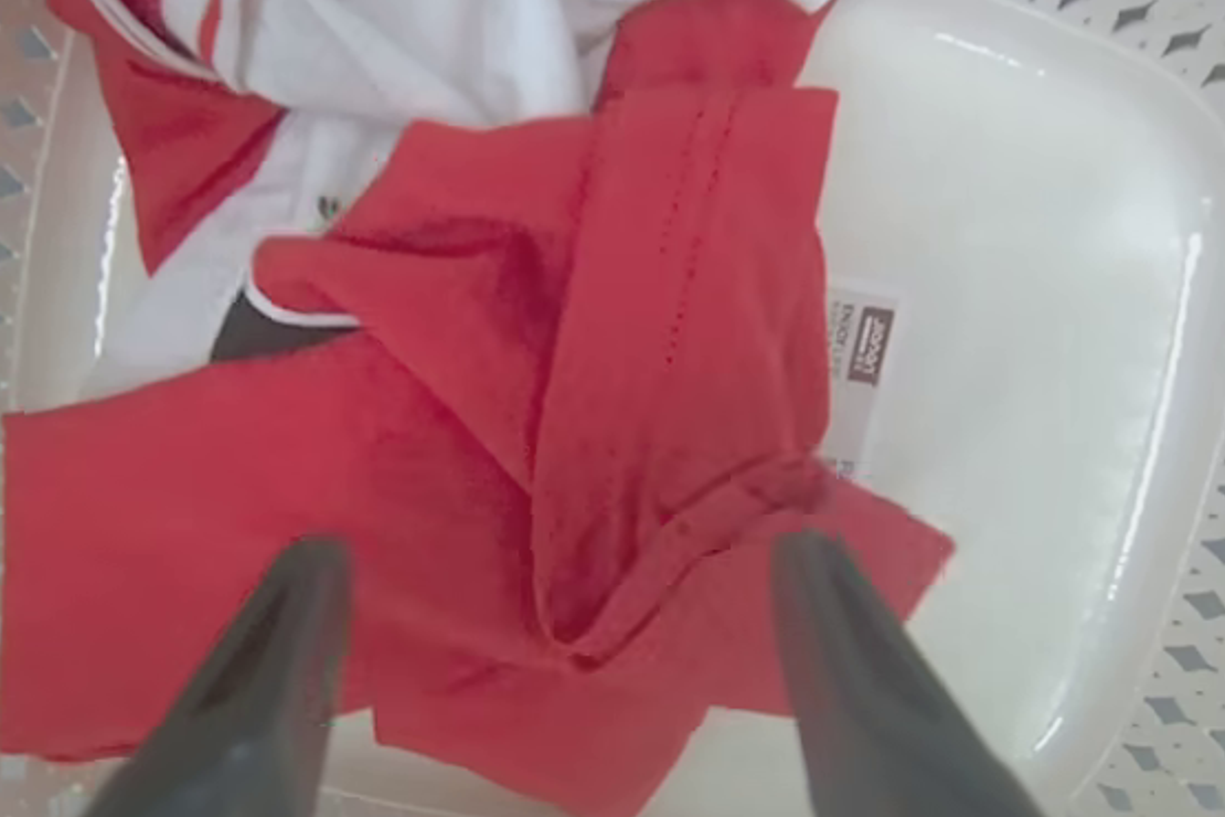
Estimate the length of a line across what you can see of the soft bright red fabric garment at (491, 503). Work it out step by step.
Real size: about 12.5 cm
Endpoints: (302, 239), (675, 759)
Size in the image = sqrt((675 - 302)^2 + (759 - 239)^2) = 640 px
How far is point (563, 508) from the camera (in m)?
0.190
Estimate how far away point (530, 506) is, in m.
0.190
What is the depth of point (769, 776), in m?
0.262
